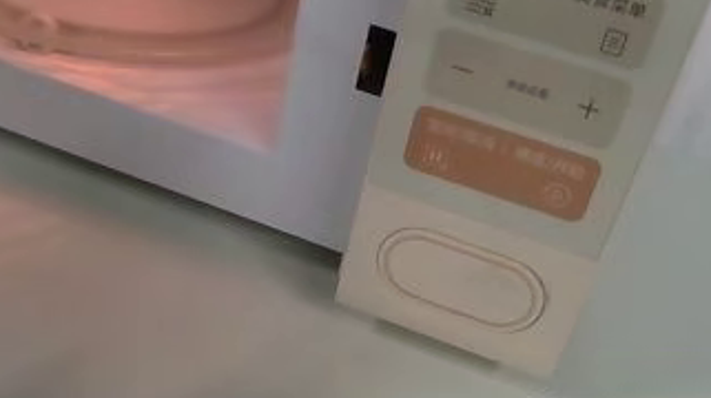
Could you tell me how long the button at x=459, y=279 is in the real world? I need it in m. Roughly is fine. approx. 0.06 metres
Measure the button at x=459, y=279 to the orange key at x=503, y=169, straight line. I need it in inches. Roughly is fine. approx. 2 inches
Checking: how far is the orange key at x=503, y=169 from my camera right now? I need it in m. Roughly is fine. approx. 0.27 metres
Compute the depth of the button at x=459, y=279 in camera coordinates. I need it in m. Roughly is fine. approx. 0.30 metres
